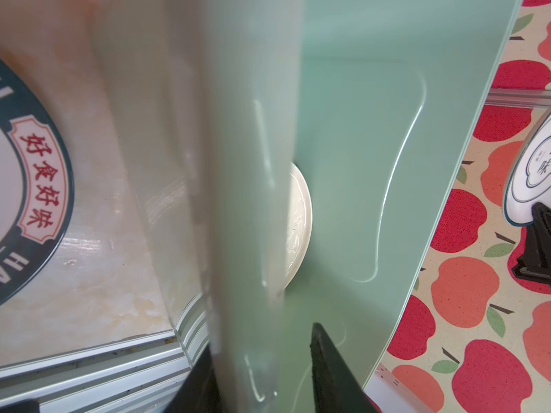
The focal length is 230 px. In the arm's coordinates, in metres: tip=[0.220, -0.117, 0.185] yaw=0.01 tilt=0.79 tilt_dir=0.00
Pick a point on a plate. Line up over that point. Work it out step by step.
Plate: at (8, 165)
Where the gripper would land: (131, 197)
Error right in the picture ≈ -0.061 m
Error up in the picture ≈ 0.043 m
Picture right, in the arm's axes = (cos(yaw), sin(yaw)) = (cos(0.01), sin(0.01)) = (1.000, 0.010)
Picture up, in the arm's axes = (-sin(yaw), cos(yaw)) = (-0.010, 1.000)
Move = error right * picture right + error up * picture up = -0.061 * (1.000, 0.010) + 0.043 * (-0.010, 1.000) = (-0.061, 0.042) m
Target = tip + move = (0.220, -0.117) + (-0.061, 0.042) = (0.159, -0.075) m
Length of the move = sqrt((-0.061)^2 + 0.042^2) = 0.074 m
Already lined up (within 0.02 m)? 0.074 >= 0.02, so no
